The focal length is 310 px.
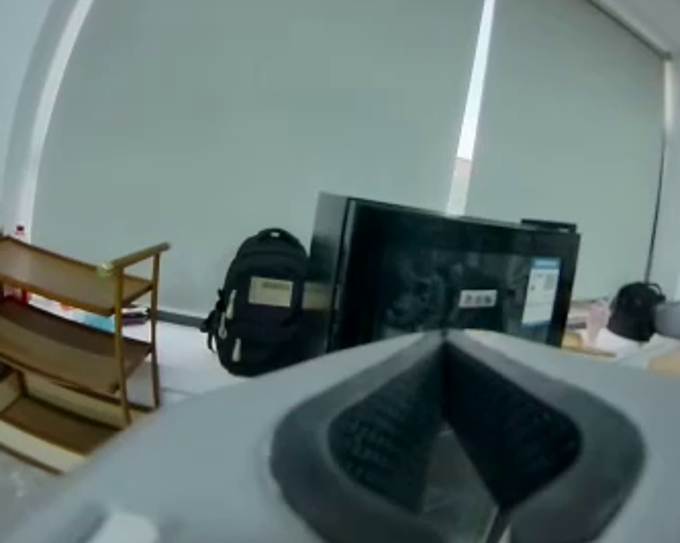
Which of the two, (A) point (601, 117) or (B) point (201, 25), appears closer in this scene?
(B) point (201, 25)

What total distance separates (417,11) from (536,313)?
128.9cm

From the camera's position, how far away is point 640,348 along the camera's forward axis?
4.301 feet

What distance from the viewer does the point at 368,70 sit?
3.401 ft

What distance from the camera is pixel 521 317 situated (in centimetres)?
41.4

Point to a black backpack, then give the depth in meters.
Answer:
(258, 301), 1.008 meters

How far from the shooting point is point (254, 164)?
1.103 m

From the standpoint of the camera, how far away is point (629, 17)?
0.949 m

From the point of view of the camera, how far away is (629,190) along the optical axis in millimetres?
1332

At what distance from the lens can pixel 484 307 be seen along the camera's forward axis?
0.397 meters

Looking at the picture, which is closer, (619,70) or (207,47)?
(207,47)

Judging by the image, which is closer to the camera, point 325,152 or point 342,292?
point 342,292

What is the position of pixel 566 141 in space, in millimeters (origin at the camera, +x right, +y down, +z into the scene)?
(1144, -625, 1193)

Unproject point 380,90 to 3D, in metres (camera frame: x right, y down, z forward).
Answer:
(0.131, -0.699, 1.065)

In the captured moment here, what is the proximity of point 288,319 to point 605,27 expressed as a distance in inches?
92.32

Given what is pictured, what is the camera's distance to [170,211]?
1114mm

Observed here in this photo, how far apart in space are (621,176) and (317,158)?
1.784 metres

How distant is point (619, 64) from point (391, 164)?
1.704 m
